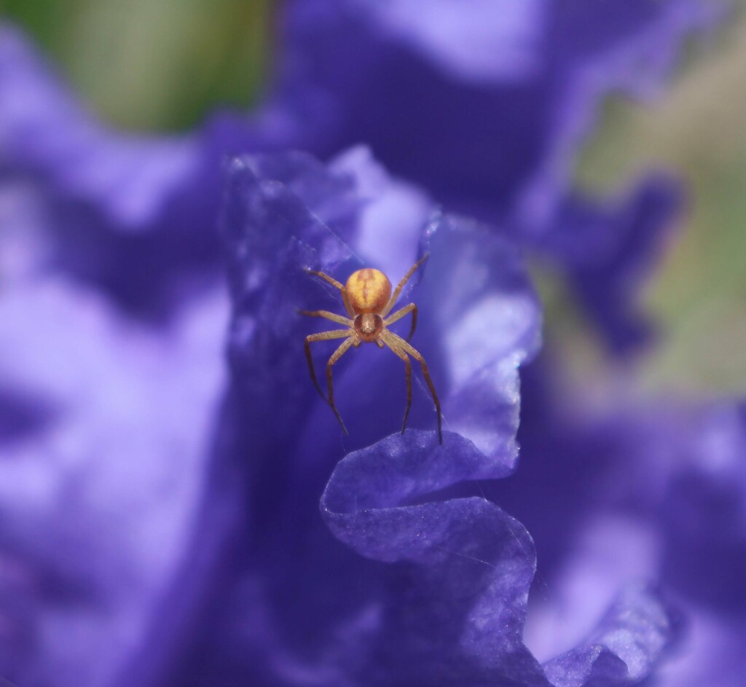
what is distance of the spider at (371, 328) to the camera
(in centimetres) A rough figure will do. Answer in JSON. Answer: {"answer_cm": 10}
